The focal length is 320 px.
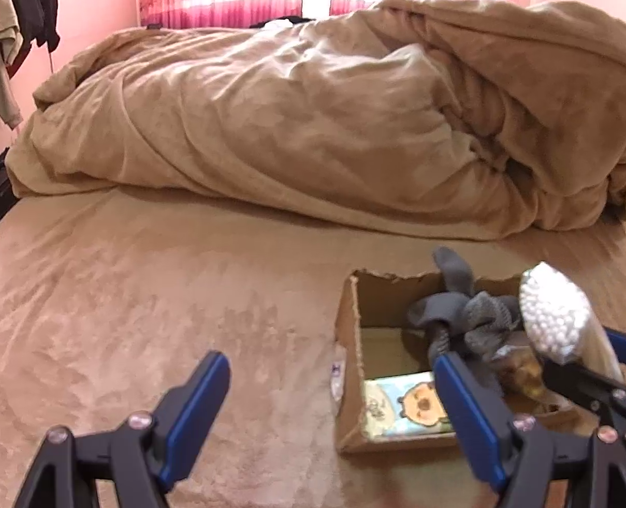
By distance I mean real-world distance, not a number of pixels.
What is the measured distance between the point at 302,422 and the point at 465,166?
344 mm

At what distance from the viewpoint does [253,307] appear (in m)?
0.291

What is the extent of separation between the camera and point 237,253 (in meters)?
0.345

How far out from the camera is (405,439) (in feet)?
0.470

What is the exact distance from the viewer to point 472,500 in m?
0.163

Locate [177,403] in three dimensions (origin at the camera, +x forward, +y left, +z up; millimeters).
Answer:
(82, 42, -44)

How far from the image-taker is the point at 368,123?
32.0 centimetres

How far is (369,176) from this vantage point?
0.350 m

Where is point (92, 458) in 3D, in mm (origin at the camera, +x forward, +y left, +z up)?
(57, 62, -54)

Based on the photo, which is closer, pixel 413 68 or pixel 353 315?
pixel 353 315

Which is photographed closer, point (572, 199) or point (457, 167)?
point (457, 167)

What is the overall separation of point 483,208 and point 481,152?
0.077m

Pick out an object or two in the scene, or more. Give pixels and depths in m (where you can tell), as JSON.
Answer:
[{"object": "snack bag", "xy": [523, 371], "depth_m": 0.196}, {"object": "cartoon-printed packet", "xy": [409, 402], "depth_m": 0.190}, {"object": "swab bag", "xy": [554, 314], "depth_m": 0.117}, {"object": "heaped tan duvet", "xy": [358, 113], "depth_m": 0.322}, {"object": "box", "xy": [347, 314]}]

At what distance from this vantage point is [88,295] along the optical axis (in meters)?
0.285

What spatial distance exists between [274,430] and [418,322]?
137 millimetres

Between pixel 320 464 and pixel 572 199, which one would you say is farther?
pixel 572 199

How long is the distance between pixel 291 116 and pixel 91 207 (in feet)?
1.109

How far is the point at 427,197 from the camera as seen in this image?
14.48 inches
